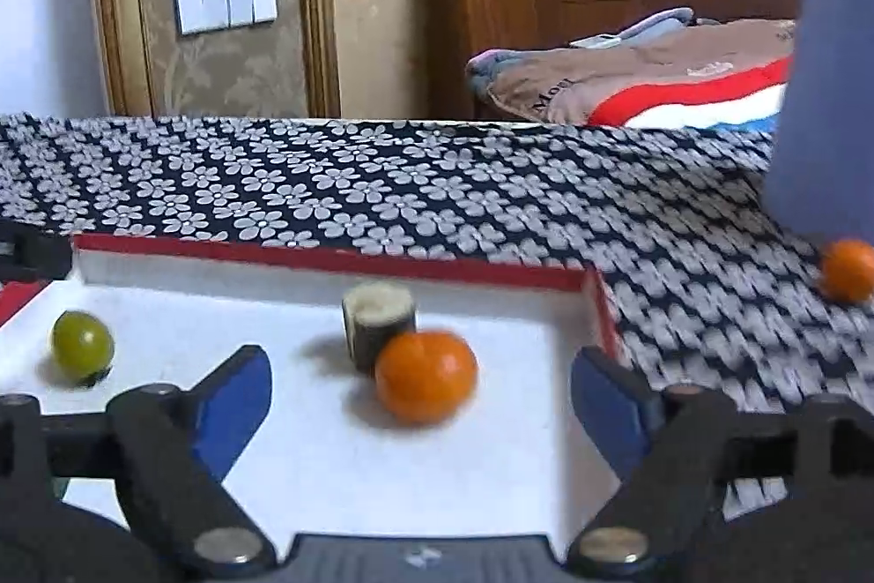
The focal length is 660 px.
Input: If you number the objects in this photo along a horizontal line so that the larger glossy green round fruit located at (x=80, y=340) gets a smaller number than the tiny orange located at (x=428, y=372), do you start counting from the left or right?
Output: Left
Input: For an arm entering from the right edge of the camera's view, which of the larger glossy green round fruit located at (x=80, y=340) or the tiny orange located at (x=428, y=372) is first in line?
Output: The tiny orange
